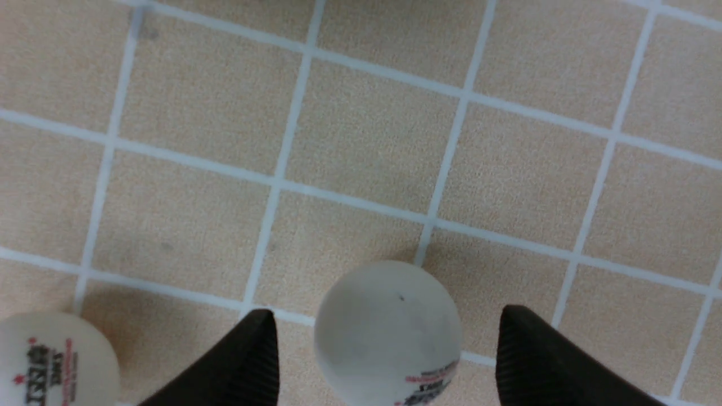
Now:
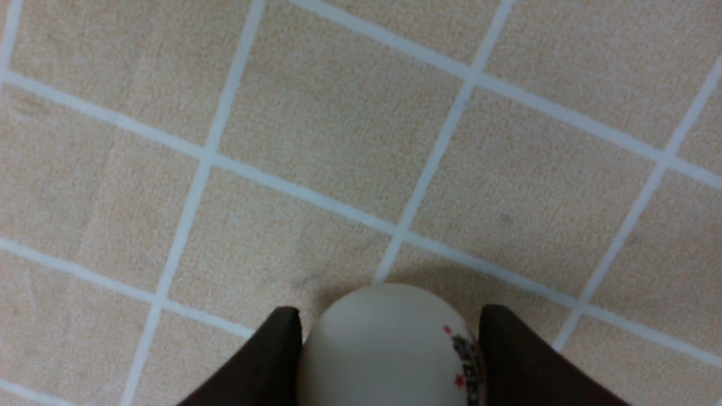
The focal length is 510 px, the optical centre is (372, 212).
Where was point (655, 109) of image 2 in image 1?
[256, 147]
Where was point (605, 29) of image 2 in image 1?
[201, 95]
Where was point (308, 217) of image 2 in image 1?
[6, 270]
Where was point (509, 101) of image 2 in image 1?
[143, 157]
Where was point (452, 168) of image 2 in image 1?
[113, 213]
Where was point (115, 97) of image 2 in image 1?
out of view
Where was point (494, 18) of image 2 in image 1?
[115, 99]
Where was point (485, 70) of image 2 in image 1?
[118, 136]
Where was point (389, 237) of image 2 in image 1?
[76, 276]
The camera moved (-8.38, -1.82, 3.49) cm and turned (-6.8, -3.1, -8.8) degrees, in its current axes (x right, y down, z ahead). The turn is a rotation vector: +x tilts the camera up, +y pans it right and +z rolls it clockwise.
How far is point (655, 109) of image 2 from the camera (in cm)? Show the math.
Same point in image 1: (256, 147)
Lens distortion: small
With the camera's turn undone = (256, 147) rotated by (6.8, 3.1, 8.8) degrees = (298, 70)
Disparity in x = 298 - 655 = -357 px
Pixels from centre = 298 - 372 = -74 px
Depth = (focal length × move right - pixels from centre × move ahead) / disparity = (510 × (-8.38) - (-74) × 3.49) / (-357) = (-4273.8 - (-258.26)) / (-357) = -4015.54 / (-357) = 11.2 cm
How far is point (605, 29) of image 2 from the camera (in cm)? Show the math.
Same point in image 1: (201, 95)
Lens distortion: small
With the camera's turn undone = (201, 95) rotated by (6.8, 3.1, 8.8) degrees = (250, 8)
Disparity in x = 250 - 605 = -355 px
Pixels from centre = 250 - 372 = -122 px
Depth = (focal length × move right - pixels from centre × move ahead) / disparity = (510 × (-8.38) - (-122) × 3.49) / (-355) = (-4273.8 - (-425.78)) / (-355) = -3848.02 / (-355) = 10.8 cm
